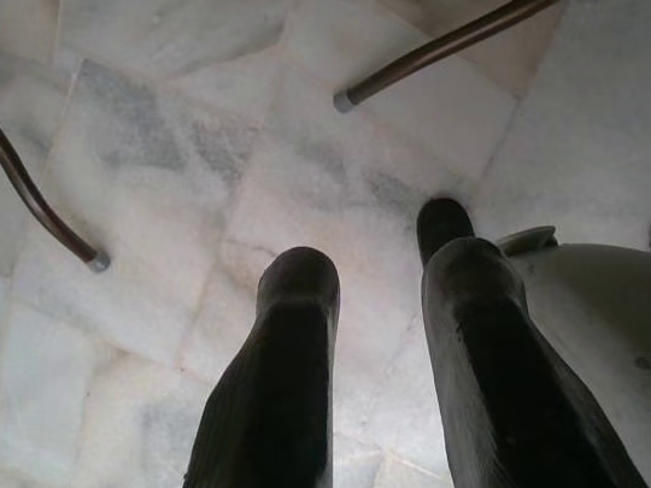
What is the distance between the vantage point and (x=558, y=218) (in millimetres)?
552

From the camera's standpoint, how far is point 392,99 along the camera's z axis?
1.849ft

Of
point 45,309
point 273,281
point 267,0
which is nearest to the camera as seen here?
point 273,281

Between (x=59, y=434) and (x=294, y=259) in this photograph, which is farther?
(x=59, y=434)

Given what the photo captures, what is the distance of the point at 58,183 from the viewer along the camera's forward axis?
2.074 feet

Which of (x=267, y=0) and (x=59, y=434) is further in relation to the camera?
(x=59, y=434)

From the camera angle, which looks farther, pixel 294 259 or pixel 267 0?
pixel 267 0

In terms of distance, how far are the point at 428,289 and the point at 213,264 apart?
54.6cm

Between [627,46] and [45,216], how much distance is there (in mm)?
670

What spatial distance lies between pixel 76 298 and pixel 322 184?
352mm

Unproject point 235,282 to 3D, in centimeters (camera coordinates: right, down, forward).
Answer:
(-11.1, 4.8, 61.6)

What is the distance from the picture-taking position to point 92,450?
666 millimetres

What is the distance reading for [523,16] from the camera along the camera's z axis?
434 millimetres

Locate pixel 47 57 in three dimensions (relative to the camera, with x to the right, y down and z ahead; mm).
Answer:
(-340, -229, 616)

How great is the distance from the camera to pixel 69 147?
2.053ft

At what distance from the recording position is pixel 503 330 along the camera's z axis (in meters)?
0.068

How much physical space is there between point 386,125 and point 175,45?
0.270 m

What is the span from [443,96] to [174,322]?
1.406ft

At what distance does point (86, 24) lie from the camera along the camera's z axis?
0.606 metres

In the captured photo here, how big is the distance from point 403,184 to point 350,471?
0.367 m

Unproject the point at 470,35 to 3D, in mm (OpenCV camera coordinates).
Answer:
(142, -204, 474)

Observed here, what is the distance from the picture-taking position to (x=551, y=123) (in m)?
0.543

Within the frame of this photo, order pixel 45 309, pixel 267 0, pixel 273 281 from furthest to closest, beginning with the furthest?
1. pixel 45 309
2. pixel 267 0
3. pixel 273 281
